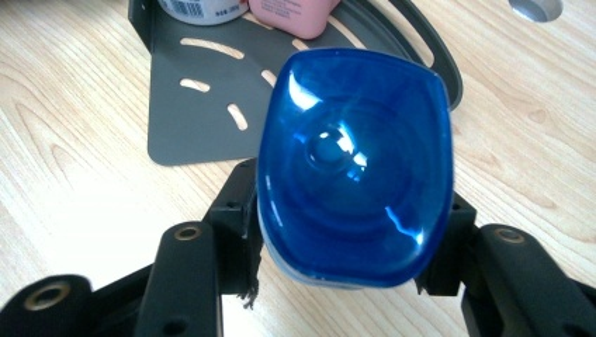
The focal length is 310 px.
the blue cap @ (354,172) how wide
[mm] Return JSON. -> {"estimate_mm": 45}
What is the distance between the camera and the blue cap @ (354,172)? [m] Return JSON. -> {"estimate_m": 0.071}
